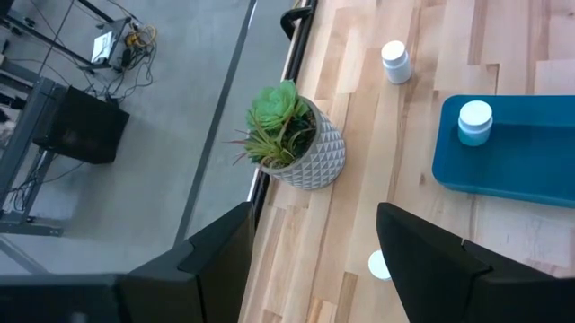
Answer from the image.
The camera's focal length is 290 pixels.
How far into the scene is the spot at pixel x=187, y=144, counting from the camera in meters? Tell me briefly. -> Around 2.06 metres.
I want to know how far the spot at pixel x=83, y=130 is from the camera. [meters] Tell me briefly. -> The depth is 2.21 metres.
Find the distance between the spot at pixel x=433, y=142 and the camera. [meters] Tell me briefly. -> It's roughly 0.46 metres from the lens.
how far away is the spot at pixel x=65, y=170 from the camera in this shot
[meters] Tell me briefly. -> I'd estimate 2.75 metres.
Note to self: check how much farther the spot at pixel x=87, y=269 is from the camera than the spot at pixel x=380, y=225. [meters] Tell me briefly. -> The spot at pixel x=87, y=269 is 2.07 metres farther back.
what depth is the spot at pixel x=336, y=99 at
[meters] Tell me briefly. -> Maybe 0.57 metres.
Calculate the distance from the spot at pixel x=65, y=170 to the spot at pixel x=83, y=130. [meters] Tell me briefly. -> I get 0.84 metres.
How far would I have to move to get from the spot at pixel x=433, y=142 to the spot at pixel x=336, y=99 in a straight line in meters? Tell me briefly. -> They're about 0.20 metres apart.
